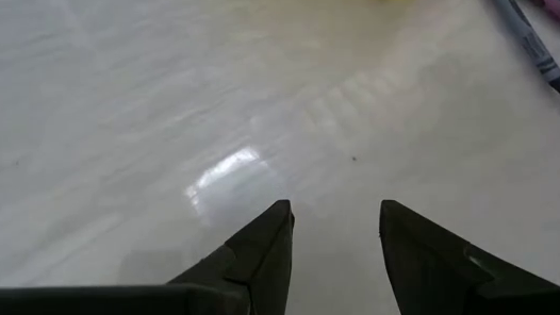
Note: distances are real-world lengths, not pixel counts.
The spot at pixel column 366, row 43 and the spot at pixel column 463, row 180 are 8.7 cm apart.
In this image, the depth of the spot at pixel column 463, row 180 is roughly 16.8 cm.
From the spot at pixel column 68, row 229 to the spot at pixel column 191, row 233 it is 4.7 cm.
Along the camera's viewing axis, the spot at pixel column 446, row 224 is 16.2 cm out.
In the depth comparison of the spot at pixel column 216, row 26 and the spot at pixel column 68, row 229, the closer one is the spot at pixel column 68, row 229.
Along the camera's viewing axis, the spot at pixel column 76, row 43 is 16.0 cm out.
